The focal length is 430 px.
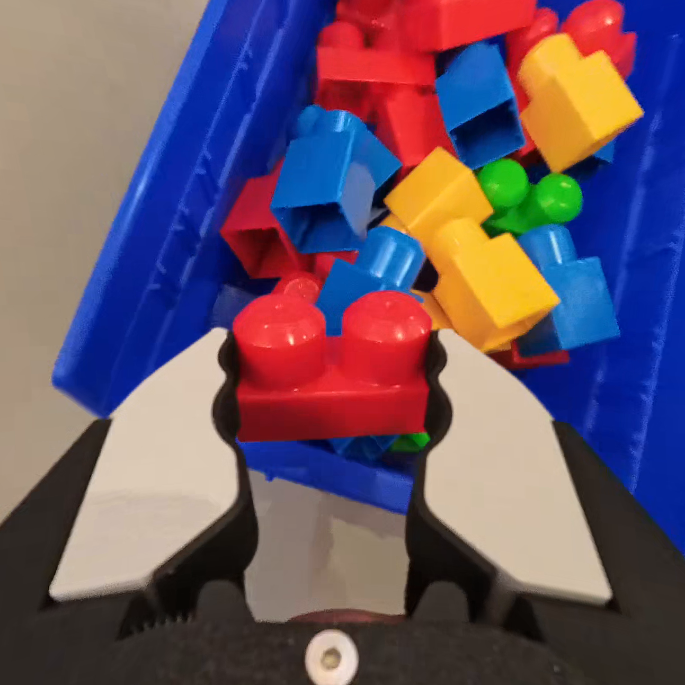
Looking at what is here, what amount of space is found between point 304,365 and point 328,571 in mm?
151

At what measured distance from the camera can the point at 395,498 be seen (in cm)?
17.9

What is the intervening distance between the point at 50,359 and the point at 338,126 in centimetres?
17.8

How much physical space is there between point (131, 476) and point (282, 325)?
0.05 metres

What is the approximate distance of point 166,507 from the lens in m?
0.07

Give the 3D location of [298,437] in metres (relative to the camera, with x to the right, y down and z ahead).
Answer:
(-0.014, 0.030, 0.130)

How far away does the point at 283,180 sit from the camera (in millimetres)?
181

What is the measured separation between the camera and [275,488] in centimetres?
21.9

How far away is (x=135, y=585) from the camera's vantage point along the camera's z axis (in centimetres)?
5.8

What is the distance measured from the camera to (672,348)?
178 mm

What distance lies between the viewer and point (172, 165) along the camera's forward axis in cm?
14.2

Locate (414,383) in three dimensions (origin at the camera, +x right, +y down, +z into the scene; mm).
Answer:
(20, 13, 125)

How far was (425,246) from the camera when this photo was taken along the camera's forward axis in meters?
0.21

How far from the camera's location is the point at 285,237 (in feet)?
0.63

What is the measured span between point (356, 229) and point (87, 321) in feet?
0.35

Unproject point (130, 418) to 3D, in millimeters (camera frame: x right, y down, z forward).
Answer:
(-45, 16, 88)
